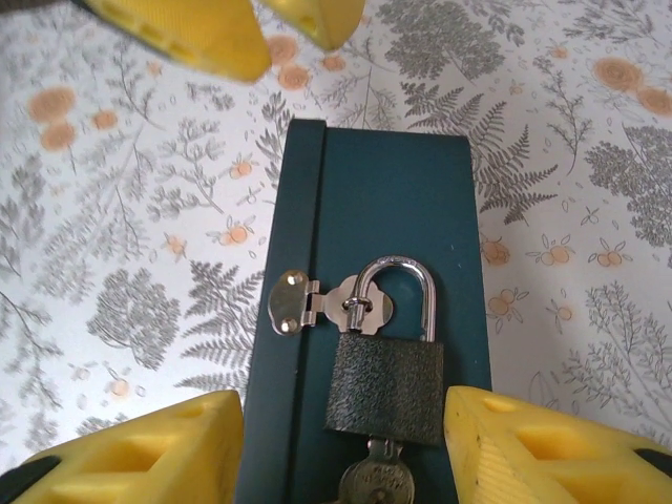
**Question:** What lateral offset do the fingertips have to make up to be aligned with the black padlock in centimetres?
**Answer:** right 1.2 centimetres

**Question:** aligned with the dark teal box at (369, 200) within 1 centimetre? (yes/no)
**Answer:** no

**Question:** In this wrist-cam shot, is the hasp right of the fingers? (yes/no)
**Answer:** no

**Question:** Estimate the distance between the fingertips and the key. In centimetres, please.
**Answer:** about 3.0 centimetres

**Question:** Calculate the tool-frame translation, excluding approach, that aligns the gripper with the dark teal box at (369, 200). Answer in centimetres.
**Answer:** right 1.1 centimetres; up 2.4 centimetres

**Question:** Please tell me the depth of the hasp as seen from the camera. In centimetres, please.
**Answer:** about 13.3 centimetres

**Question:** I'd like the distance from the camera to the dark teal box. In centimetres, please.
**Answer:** about 15.5 centimetres

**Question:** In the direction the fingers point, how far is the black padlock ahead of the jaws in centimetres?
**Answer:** about 1.8 centimetres

